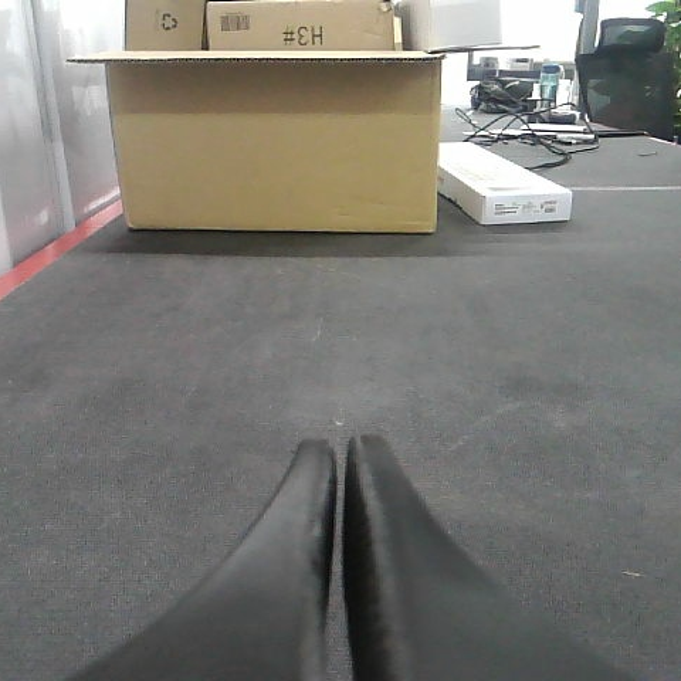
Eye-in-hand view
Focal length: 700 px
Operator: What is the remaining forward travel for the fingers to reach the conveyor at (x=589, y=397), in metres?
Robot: 0.36 metres
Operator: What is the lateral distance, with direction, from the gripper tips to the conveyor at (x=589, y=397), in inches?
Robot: right 7 inches
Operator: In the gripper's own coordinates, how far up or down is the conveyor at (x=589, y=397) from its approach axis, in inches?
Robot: down 7 inches
